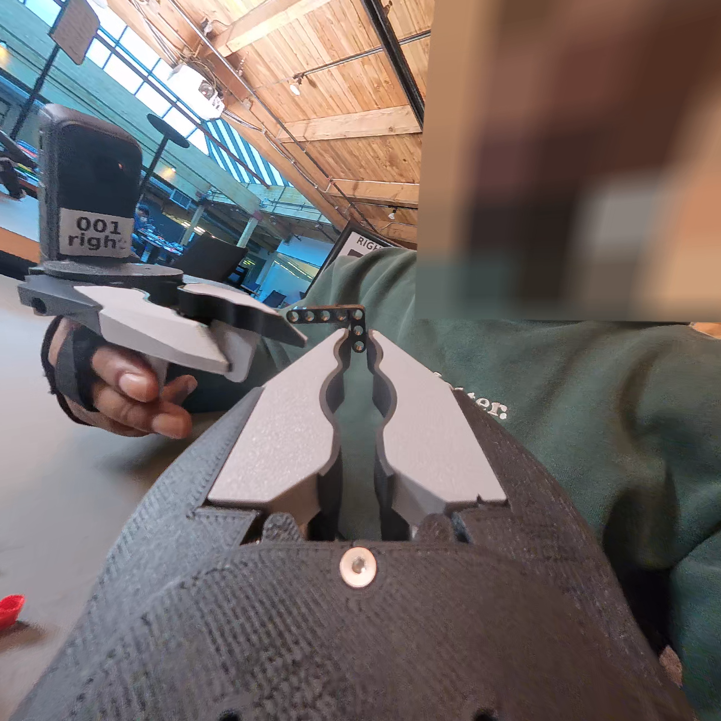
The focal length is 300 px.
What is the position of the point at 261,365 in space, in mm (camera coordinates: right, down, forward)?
(-130, 7, 396)

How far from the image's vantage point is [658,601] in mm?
195

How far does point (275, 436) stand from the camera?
0.260ft

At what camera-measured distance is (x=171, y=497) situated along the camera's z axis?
0.064 m

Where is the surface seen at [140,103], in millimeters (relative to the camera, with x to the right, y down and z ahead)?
(-3503, -4101, 4819)

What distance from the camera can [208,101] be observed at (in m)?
4.112

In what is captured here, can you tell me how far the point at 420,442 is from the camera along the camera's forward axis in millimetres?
77

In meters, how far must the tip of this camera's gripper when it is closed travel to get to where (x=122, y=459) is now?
0.213

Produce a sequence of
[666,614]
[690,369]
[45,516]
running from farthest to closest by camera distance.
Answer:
1. [690,369]
2. [666,614]
3. [45,516]

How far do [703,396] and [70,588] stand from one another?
377mm

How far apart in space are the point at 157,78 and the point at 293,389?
22.761 feet

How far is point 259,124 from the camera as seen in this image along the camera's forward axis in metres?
4.599

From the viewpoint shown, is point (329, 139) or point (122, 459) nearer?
point (122, 459)

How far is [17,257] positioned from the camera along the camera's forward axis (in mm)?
458

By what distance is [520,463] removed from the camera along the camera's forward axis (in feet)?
0.238

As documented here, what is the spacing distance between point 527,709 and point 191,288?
22.7 cm

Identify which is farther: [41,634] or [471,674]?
[41,634]

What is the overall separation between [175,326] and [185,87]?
18.764ft

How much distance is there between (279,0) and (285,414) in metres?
4.467

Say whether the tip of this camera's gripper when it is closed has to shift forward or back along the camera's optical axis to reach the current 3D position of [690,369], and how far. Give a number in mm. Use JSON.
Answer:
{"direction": "forward", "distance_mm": 64}

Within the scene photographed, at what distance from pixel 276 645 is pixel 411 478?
0.123 feet

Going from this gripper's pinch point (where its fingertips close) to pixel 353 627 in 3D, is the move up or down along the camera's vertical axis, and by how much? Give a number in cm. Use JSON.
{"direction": "down", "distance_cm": 5.3}

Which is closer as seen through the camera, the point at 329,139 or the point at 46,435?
the point at 46,435

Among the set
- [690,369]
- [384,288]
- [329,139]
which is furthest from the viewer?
[329,139]

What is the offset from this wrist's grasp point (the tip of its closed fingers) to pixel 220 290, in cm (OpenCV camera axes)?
(-9.4, -3.3, 5.2)

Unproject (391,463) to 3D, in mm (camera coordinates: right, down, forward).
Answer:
(7, 25, 72)

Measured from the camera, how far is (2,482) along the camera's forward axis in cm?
16.7
